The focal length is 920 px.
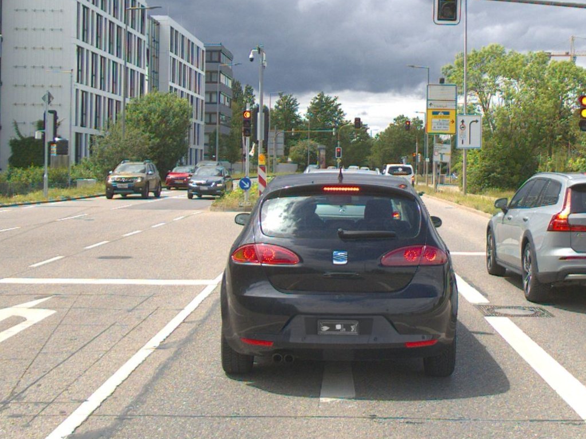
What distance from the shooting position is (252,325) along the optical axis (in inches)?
248

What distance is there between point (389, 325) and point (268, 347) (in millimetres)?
824

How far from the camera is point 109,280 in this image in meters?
12.6

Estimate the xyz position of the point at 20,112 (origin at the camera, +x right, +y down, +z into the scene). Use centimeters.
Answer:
(-2275, -859, 7887)

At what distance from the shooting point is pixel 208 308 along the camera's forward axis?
33.3 feet

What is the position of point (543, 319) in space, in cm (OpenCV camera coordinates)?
(254, 97, 931)

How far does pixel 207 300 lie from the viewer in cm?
1069

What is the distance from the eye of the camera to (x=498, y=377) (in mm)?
6894

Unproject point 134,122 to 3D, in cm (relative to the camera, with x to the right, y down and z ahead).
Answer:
(-1017, -597, 6030)

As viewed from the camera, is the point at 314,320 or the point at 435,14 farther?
the point at 435,14

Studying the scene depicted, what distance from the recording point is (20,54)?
258 ft

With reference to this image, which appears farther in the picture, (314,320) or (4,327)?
(4,327)

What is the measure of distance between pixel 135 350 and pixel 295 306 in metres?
2.03

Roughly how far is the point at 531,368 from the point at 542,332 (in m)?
1.69

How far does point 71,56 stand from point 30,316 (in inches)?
2828

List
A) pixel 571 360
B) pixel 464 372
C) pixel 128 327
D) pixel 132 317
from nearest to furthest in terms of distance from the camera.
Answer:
1. pixel 464 372
2. pixel 571 360
3. pixel 128 327
4. pixel 132 317

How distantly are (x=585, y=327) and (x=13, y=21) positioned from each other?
7635 cm

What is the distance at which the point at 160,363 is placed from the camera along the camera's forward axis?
7389 millimetres

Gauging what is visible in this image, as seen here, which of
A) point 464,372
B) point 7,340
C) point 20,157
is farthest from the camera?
point 20,157

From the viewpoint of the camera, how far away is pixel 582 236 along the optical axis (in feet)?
32.5

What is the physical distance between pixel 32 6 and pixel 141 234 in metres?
63.2

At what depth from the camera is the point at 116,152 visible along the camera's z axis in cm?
5173

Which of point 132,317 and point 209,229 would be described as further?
point 209,229
